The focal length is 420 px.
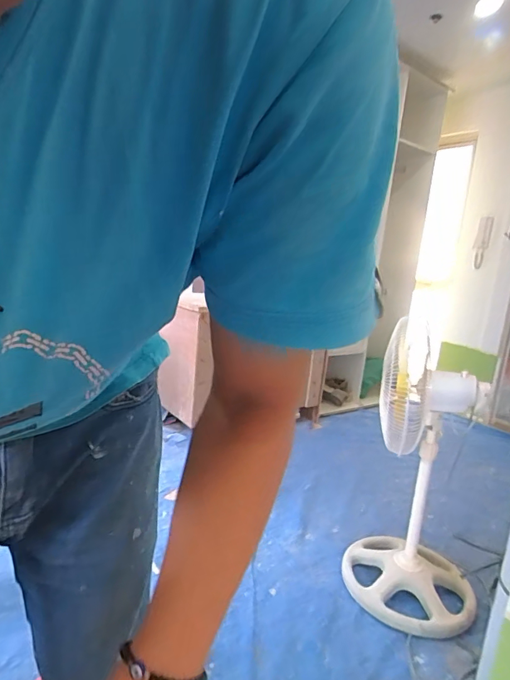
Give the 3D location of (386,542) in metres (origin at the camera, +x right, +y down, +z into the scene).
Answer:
(0.476, 0.737, 1.528)

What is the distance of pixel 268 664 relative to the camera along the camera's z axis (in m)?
1.142

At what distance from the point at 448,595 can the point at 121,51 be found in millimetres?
1661

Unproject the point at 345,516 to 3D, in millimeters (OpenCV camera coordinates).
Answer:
(382, 747, 1779)

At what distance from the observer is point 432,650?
115.6 centimetres

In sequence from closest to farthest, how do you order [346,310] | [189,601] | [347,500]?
[346,310]
[189,601]
[347,500]

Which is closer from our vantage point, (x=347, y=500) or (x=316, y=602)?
(x=316, y=602)

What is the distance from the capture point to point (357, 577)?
1.409 meters

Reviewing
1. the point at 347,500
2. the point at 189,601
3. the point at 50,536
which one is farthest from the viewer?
the point at 347,500

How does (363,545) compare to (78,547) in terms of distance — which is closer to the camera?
(78,547)

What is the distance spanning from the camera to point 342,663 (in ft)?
3.688

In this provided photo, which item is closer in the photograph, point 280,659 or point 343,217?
point 343,217

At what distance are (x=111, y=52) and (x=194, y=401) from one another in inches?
74.65

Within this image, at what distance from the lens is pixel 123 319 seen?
25.6 cm

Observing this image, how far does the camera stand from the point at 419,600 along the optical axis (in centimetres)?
129.8

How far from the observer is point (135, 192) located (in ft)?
0.666

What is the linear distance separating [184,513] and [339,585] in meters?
1.299

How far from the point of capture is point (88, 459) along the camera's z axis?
1.481 ft

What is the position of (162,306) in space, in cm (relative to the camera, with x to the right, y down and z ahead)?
(-5.7, -2.0, 25.7)

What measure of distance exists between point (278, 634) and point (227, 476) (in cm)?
122.0

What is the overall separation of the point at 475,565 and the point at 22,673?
1.376 meters

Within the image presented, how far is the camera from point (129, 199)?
0.671 feet

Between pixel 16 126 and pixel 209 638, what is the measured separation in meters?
0.331
